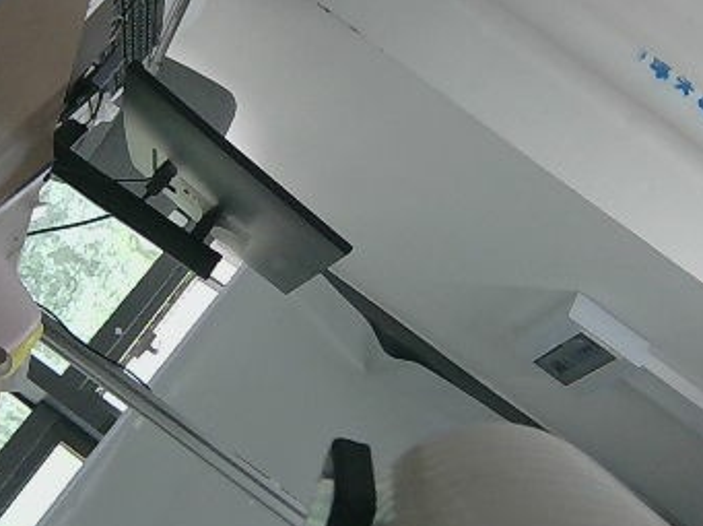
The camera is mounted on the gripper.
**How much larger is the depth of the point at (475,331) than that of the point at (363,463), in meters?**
2.81 m.

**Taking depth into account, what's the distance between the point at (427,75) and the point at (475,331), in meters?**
0.94 m.

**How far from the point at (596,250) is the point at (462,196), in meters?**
0.37 m.

